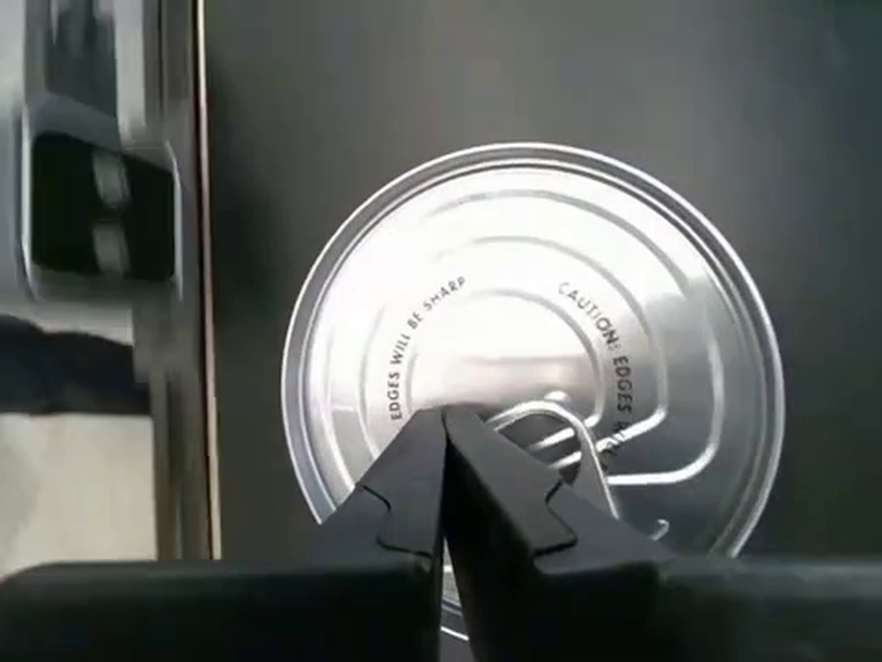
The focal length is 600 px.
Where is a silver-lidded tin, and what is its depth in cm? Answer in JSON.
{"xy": [526, 278], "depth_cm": 11.2}
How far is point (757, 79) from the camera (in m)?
0.10
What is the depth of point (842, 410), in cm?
9.5
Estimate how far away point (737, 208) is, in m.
0.10
